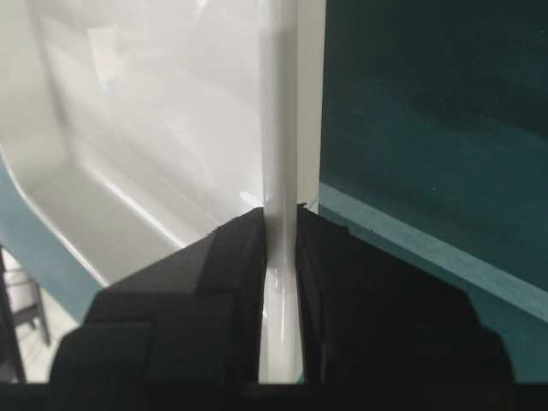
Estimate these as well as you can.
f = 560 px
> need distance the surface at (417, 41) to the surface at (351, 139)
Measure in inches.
2.1 inches.
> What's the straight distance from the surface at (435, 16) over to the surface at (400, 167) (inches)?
2.4 inches.
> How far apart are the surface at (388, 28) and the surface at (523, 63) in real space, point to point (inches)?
2.1 inches.
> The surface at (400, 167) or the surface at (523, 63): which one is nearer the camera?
The surface at (523, 63).
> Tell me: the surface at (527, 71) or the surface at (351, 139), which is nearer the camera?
The surface at (527, 71).
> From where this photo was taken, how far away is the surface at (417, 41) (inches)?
8.1 inches.
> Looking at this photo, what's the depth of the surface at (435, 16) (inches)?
7.7 inches.
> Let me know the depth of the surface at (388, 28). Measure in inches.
8.3 inches.
